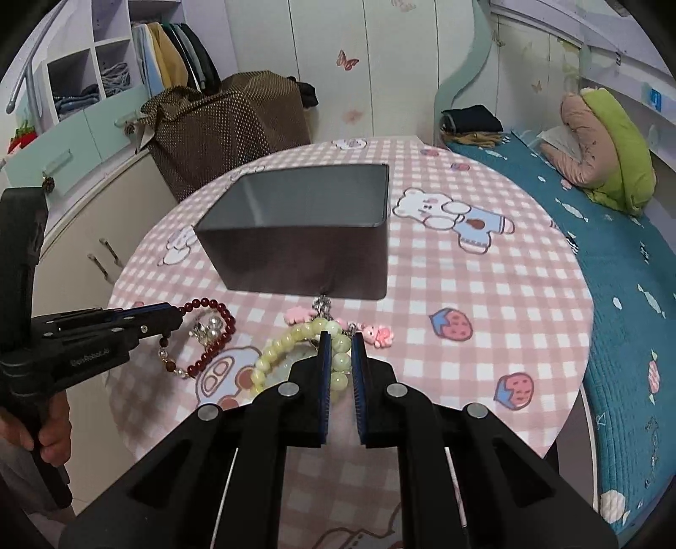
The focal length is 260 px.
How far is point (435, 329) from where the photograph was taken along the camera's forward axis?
17.0 cm

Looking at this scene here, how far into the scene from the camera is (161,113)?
0.68m

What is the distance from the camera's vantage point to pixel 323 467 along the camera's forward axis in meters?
0.12

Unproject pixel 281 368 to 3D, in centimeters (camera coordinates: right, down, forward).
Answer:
(-3.5, 5.8, 15.1)

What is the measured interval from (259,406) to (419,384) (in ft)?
0.36

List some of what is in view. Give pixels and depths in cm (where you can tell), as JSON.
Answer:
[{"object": "pale green bead bracelet", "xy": [274, 350]}, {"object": "pearl earrings", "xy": [211, 327], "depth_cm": 18.5}, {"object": "round table", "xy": [486, 270], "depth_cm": 19.9}, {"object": "grey box", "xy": [303, 236], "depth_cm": 16.1}, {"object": "pink charm chain", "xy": [376, 331]}]

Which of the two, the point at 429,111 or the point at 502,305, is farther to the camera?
the point at 429,111

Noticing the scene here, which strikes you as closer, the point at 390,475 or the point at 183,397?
the point at 390,475

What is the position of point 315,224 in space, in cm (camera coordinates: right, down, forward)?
(-1.4, -3.0, 15.4)

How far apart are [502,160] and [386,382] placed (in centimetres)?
131.3

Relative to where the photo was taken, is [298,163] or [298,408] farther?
[298,163]

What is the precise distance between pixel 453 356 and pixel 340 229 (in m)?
0.11

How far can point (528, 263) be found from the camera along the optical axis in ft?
0.64

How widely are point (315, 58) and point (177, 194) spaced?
3.395ft

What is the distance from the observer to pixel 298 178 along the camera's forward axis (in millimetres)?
230

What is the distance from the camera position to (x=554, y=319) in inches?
5.98

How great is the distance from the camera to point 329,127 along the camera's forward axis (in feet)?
4.55

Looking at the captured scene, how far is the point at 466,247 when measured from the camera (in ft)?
0.72
